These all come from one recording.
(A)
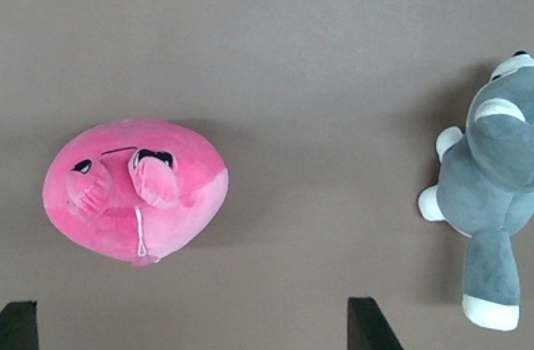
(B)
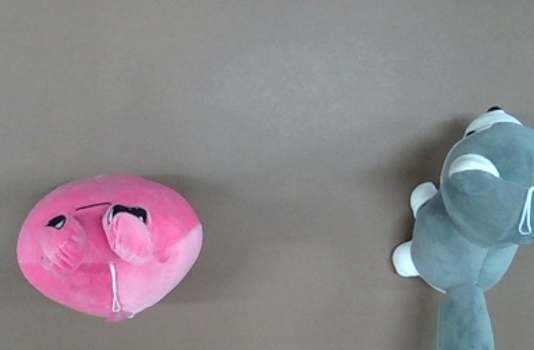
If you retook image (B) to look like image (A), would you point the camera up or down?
Down.
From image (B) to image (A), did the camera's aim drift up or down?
Down.
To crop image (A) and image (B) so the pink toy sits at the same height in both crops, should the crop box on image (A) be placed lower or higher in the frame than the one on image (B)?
Higher.
